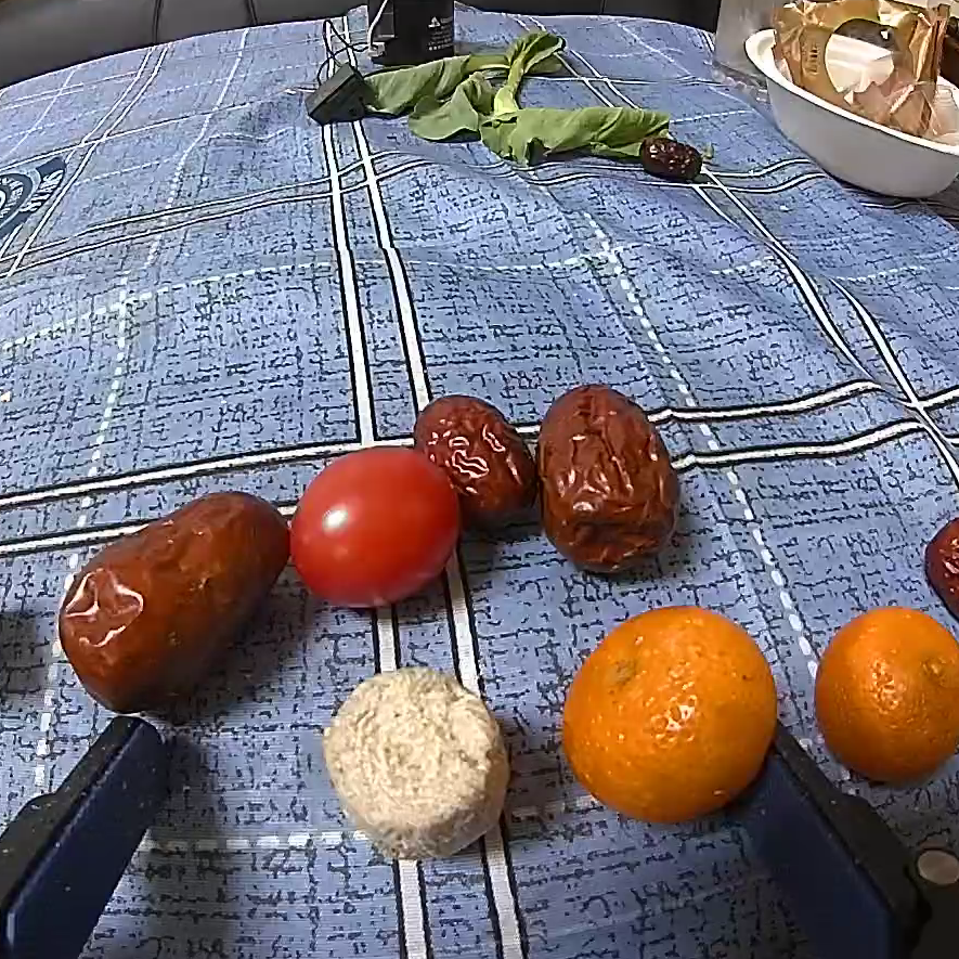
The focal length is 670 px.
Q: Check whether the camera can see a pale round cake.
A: yes
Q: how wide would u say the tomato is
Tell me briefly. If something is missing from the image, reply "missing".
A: 3.1 cm, roughly.
